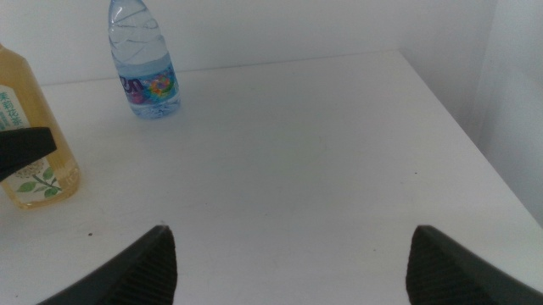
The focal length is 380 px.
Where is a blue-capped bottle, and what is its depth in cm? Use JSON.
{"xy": [140, 53], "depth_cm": 44.9}
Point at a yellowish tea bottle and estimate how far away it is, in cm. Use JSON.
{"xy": [44, 183], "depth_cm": 35.8}
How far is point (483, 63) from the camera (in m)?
0.630
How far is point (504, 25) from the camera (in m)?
0.561
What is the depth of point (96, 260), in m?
0.308
